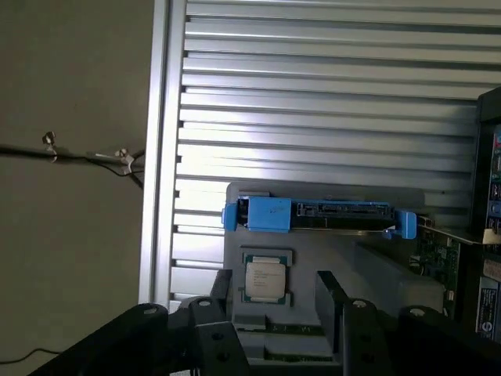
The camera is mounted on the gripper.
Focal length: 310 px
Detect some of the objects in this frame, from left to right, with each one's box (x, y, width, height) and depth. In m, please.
black cable: [0, 145, 145, 32], 0.481 m
gray plastic tray: [224, 182, 219, 176], 0.297 m
green circuit board: [237, 323, 88, 14], 0.329 m
cpu processor: [243, 255, 44, 50], 0.320 m
green circuit board: [409, 229, 51, 89], 0.274 m

